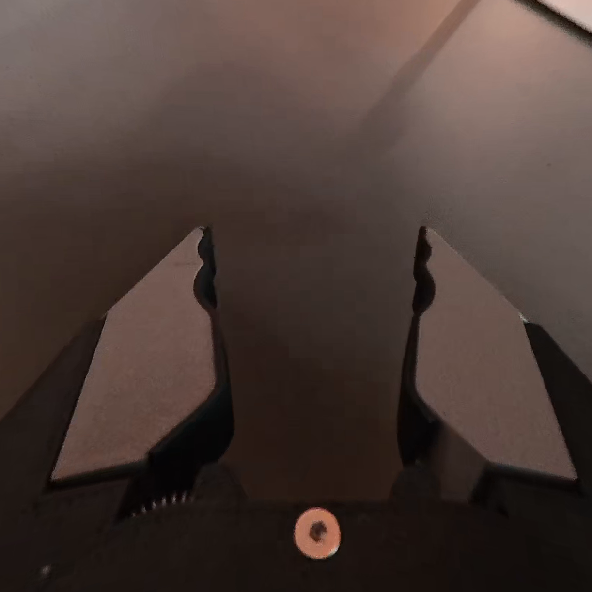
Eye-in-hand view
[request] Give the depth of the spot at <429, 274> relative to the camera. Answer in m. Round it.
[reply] Approximately 0.10 m.
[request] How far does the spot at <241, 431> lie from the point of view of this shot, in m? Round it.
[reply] Approximately 0.15 m.
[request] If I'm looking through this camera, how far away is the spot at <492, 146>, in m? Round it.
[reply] Approximately 0.17 m.
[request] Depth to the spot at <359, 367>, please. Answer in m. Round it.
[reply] Approximately 0.15 m.
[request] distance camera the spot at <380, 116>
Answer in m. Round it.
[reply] Approximately 0.18 m.
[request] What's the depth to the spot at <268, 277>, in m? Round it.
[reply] Approximately 0.16 m.
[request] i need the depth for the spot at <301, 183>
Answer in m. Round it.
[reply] Approximately 0.17 m.
